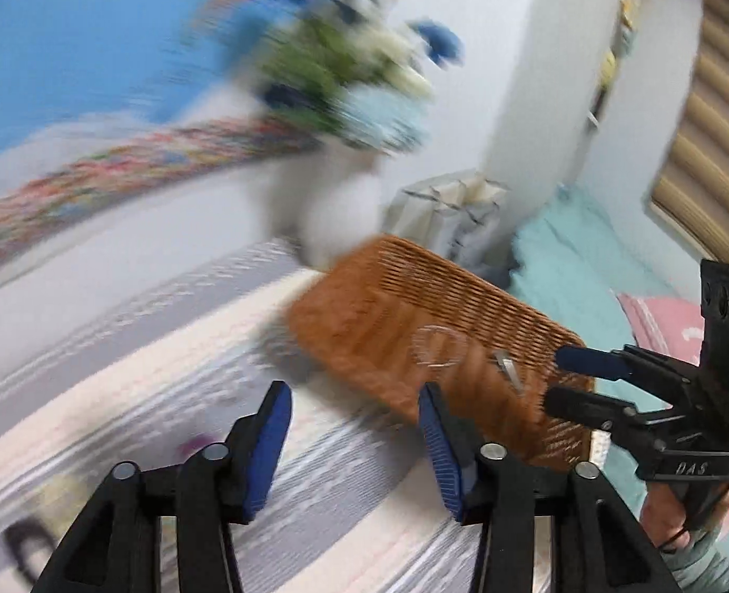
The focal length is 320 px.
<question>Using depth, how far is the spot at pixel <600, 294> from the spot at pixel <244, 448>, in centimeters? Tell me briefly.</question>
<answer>72.7 centimeters or so.</answer>
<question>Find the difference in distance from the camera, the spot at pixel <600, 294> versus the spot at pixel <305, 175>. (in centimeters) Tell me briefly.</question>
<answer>Just about 16.5 centimeters.</answer>
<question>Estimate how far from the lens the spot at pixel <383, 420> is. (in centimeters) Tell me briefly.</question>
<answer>Roughly 27.7 centimeters from the viewpoint.</answer>
